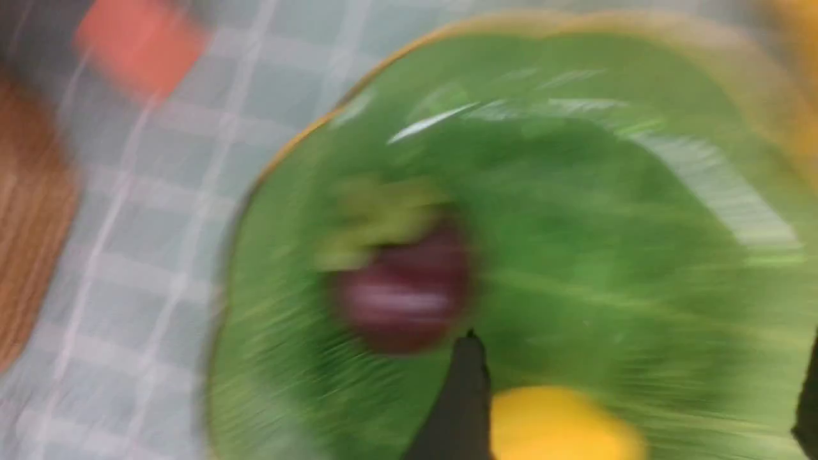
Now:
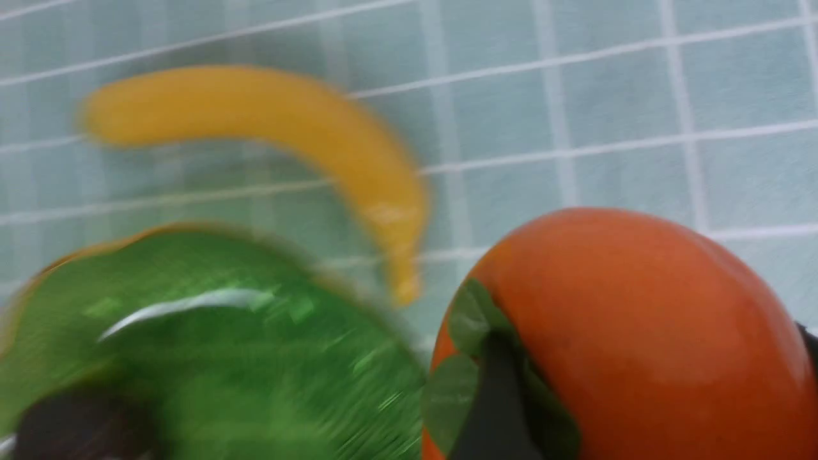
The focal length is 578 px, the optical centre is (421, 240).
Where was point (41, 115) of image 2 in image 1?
out of view
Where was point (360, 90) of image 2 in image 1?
out of view
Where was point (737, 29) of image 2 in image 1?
out of view
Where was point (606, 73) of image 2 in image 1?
out of view
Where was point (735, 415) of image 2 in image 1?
out of view
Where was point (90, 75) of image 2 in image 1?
out of view
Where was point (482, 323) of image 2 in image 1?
moved
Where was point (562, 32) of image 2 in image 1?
out of view
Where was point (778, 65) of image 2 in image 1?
out of view
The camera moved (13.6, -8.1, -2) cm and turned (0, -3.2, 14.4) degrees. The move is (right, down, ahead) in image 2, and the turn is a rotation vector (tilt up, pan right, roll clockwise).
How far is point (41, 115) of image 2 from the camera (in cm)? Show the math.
Same point in image 1: out of view, so can't triangulate
Estimated depth ≈ 33.5 cm
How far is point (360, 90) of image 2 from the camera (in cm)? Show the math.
Same point in image 1: out of view, so can't triangulate
Estimated depth ≈ 28.0 cm
